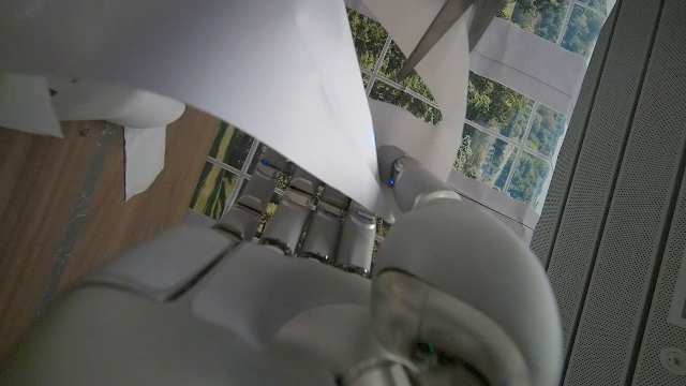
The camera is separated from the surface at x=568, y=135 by 1.353 m.
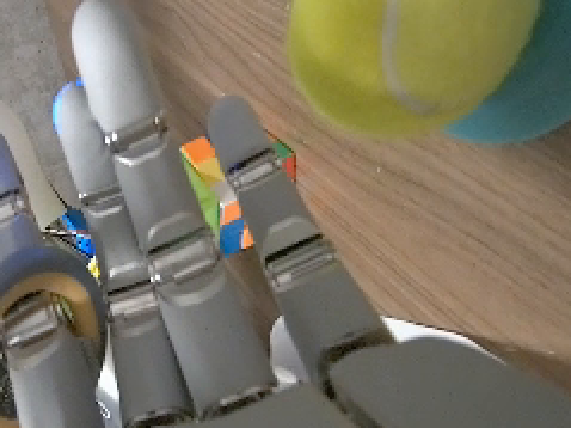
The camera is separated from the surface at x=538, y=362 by 0.266 m.
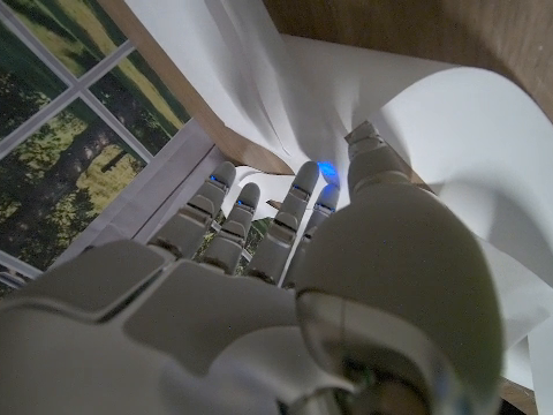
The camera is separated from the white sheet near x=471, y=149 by 0.132 m.
